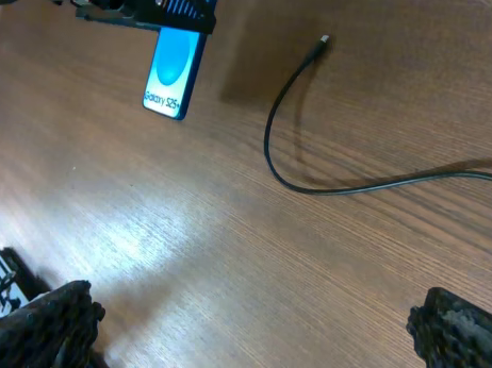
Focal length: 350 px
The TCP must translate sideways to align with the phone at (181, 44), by 7 cm left.
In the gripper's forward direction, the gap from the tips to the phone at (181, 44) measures 27 cm.
